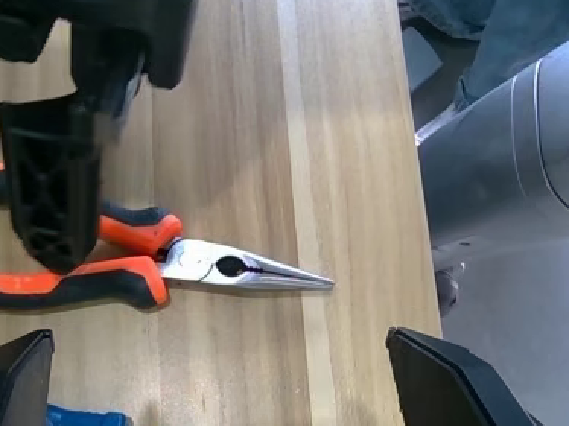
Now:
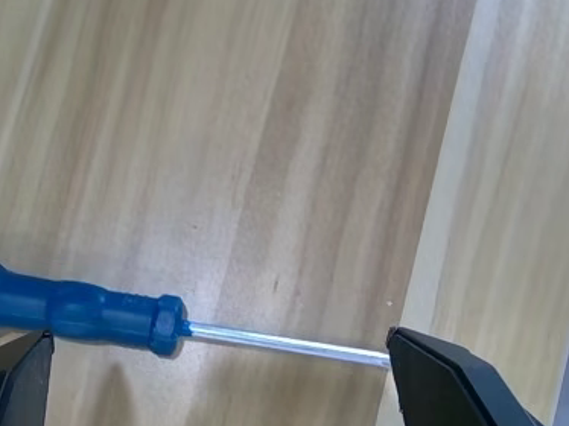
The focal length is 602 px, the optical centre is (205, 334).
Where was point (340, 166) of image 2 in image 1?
[225, 296]
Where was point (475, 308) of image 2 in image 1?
[364, 374]
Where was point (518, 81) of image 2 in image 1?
[339, 192]
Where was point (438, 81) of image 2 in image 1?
[280, 209]
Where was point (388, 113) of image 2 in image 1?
[250, 244]
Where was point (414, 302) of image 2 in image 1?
[316, 383]
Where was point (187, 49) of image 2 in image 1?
hidden
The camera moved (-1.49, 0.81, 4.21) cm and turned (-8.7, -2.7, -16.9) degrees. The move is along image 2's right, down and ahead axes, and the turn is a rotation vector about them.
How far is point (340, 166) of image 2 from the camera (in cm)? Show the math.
Match in image 1: (225, 296)
Lens distortion: small
With the camera's turn undone = (225, 296) rotated by (8.7, 2.7, 16.9) degrees = (278, 216)
Disparity in x = 278 − 340 = -62 px
Pixels from centre = 278 − 205 = 73 px
Depth = (focal length × move right − pixels from centre × move ahead) / disparity = (602 × (-1.49) − 73 × 4.21) / (-62) = (-896.98 − 307.33) / (-62) = -1204.31 / (-62) = 19.4 cm
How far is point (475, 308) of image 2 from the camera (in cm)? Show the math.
Match in image 1: (364, 374)
Lens distortion: small
With the camera's turn undone = (364, 374) rotated by (8.7, 2.7, 16.9) degrees = (388, 333)
Disparity in x = 388 − 475 = -87 px
Pixels from centre = 388 − 205 = 183 px
Depth = (focal length × move right − pixels from centre × move ahead) / disparity = (602 × (-1.49) − 183 × 4.21) / (-87) = (-896.98 − 770.43) / (-87) = -1667.41 / (-87) = 19.2 cm
